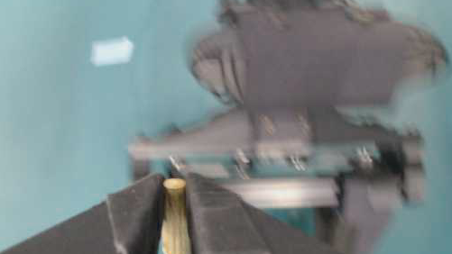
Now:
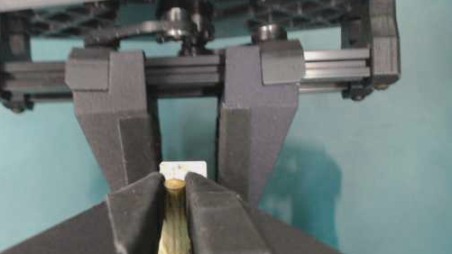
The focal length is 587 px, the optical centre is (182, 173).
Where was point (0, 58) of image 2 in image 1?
hidden
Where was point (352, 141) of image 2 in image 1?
hidden
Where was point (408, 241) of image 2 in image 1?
out of view
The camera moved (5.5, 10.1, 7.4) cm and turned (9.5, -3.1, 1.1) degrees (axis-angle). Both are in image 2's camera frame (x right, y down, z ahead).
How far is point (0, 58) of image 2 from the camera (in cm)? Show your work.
In image 1: hidden, so can't triangulate
Depth by eye ≈ 19.6 cm
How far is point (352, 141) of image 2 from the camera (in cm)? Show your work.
In image 1: hidden, so can't triangulate
Depth by eye ≈ 25.7 cm
